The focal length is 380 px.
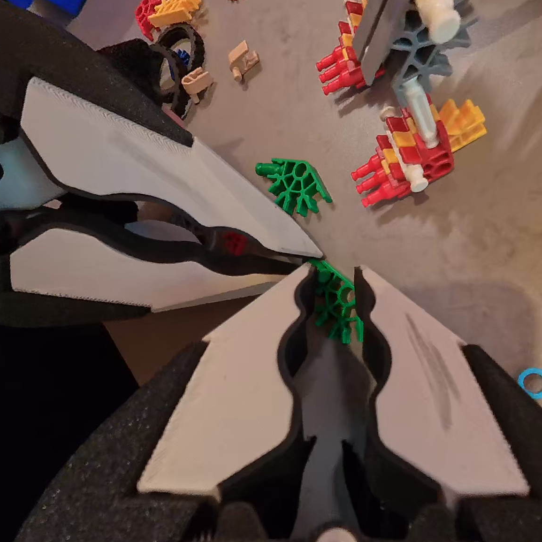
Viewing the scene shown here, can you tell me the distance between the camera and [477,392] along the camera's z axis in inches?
2.86

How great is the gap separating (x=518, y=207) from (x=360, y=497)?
12.1cm

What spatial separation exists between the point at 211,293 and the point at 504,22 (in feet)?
0.48

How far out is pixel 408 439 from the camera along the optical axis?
65 mm

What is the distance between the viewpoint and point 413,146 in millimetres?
127

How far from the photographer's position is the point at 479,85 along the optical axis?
13.6 centimetres

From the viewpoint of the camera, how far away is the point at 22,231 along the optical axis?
0.463 ft

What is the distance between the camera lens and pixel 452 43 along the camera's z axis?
9.1 centimetres

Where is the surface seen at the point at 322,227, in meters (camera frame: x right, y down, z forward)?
(0.025, -0.018, 0.169)

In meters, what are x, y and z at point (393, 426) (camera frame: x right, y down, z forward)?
(0.024, 0.031, 0.068)

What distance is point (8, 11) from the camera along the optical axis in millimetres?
112

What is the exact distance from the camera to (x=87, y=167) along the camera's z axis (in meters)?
0.13

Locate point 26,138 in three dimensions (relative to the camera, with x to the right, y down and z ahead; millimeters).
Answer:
(-64, -35, 123)

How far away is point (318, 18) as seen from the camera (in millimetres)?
192
